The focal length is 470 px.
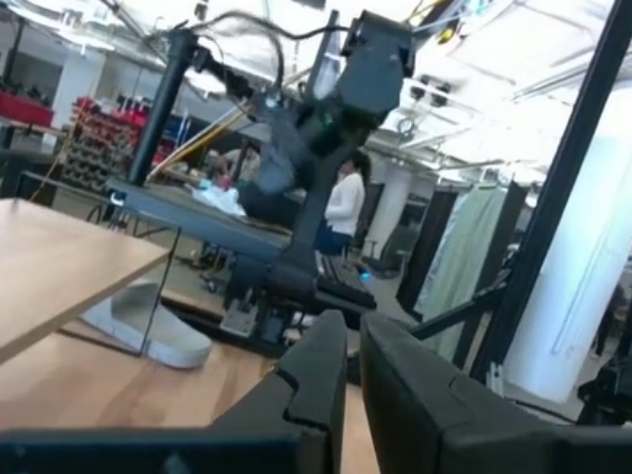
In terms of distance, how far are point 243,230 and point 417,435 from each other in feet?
3.285

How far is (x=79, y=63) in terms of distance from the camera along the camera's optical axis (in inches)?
162.71

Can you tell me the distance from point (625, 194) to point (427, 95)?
1940 mm

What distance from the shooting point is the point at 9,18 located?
3956 millimetres

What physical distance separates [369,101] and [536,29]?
3.791m

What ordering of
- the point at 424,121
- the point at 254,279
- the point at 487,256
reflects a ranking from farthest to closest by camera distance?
the point at 424,121 → the point at 487,256 → the point at 254,279

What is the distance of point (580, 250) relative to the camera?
11.370 feet

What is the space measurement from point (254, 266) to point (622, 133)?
3.450 meters

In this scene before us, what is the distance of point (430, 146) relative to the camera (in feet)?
15.173

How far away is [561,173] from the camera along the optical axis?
748 mm

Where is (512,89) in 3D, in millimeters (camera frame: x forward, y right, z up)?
(4357, 1799, 1353)

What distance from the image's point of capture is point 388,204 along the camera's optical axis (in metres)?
4.621

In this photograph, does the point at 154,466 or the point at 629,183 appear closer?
the point at 154,466

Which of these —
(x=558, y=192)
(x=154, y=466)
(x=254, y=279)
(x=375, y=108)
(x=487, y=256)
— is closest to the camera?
(x=154, y=466)

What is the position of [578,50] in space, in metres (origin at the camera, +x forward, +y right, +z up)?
(3.676, 2.036, 1.446)

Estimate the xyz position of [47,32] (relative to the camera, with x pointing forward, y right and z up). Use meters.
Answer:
(4.044, -2.322, 1.762)

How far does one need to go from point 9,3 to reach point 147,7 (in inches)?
44.01

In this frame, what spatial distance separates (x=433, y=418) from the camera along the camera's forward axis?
0.061m

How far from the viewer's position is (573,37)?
3.557 metres

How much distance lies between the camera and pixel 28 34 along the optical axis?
4.029 m

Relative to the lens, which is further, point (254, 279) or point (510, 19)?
point (510, 19)

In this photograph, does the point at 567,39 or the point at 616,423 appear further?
the point at 567,39

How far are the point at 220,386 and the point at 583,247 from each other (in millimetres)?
3545
